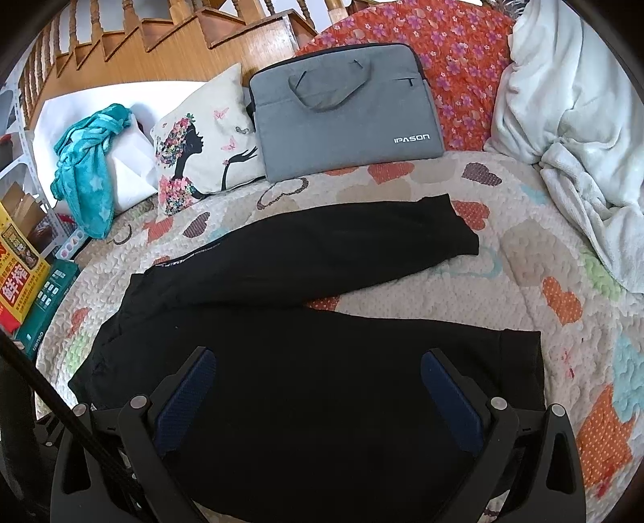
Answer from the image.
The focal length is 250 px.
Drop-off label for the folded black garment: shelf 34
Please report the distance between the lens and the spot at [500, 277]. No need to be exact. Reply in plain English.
As far as I can tell, the spot at [500, 277] is 197 mm from the camera.
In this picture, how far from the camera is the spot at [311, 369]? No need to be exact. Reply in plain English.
In this image, the depth of the spot at [311, 369] is roughly 180 mm.
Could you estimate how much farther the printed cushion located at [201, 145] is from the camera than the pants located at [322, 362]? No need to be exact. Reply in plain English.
The printed cushion located at [201, 145] is farther from the camera than the pants located at [322, 362] by 307 mm.
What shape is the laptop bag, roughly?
Roughly rectangular
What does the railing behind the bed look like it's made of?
It looks like wood.
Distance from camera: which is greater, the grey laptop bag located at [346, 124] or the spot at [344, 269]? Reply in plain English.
Between the grey laptop bag located at [346, 124] and the spot at [344, 269], the one lying at greater depth is the grey laptop bag located at [346, 124].
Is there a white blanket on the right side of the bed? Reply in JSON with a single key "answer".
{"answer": "yes"}
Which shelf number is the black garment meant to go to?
It should go to shelf 34.
